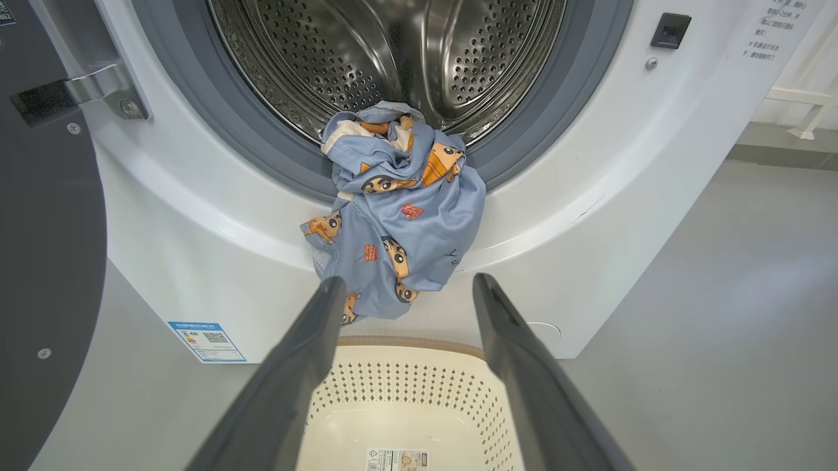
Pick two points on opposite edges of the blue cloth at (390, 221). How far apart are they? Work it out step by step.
Actual span: about 24.6 cm
Endpoints: (369, 315), (416, 111)
Apparent span = sqrt((416 - 369)^2 + (315 - 111)^2) = 209 px
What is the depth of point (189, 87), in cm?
22.7
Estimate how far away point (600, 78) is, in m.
0.24
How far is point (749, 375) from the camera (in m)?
0.50
